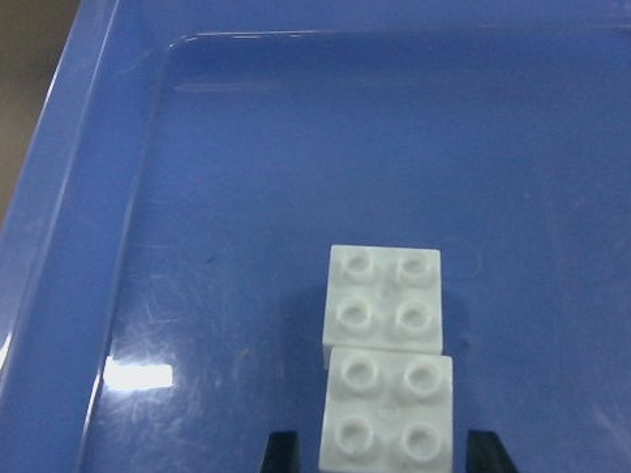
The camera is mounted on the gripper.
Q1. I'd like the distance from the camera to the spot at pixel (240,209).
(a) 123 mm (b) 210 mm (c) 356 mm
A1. b

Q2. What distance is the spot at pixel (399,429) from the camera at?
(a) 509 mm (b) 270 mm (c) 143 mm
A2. c

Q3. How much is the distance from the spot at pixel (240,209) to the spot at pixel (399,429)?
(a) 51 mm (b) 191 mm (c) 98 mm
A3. c

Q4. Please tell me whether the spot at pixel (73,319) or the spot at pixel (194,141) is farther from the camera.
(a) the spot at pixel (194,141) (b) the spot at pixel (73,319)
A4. a

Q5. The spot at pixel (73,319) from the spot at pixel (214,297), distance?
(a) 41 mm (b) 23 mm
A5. a

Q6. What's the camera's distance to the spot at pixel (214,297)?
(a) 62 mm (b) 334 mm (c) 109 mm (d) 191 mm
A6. d

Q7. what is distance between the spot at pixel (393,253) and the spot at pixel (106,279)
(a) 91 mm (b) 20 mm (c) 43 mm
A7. a

